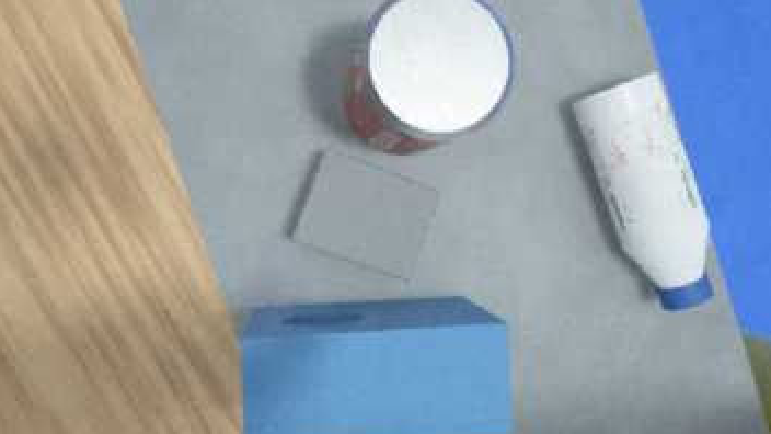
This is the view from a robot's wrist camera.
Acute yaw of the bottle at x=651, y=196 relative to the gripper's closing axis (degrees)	68 degrees
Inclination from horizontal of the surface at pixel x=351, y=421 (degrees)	0 degrees
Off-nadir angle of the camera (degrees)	7 degrees
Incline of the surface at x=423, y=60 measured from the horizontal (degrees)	0 degrees
